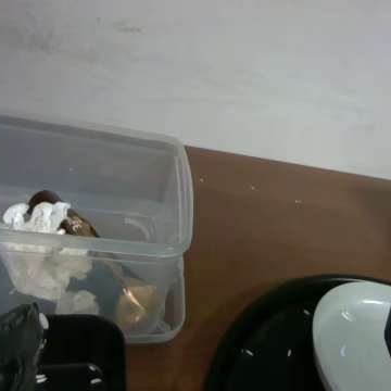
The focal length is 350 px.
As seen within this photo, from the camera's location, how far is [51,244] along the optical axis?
0.204 m

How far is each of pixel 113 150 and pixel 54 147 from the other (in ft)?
0.197

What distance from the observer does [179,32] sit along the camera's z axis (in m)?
0.529

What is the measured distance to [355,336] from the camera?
0.316 m

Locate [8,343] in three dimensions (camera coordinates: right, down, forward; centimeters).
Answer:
(-4.3, 3.4, 8.2)

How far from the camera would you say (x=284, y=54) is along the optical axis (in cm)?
55.3

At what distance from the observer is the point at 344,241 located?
0.463 m

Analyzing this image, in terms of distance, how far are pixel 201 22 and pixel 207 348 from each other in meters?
0.450

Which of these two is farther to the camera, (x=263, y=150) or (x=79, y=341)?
(x=263, y=150)

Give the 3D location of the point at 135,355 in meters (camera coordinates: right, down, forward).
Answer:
(-0.045, 0.120, 0.267)

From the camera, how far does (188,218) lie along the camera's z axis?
0.811 feet

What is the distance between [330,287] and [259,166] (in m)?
0.300

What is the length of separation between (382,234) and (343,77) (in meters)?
0.269

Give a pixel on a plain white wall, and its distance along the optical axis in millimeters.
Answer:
(305, 75), 572 millimeters

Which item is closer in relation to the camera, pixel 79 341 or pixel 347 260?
pixel 79 341

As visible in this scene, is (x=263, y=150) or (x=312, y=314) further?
(x=263, y=150)

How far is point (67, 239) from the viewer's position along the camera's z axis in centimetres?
20.7

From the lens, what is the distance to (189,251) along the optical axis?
1.268ft
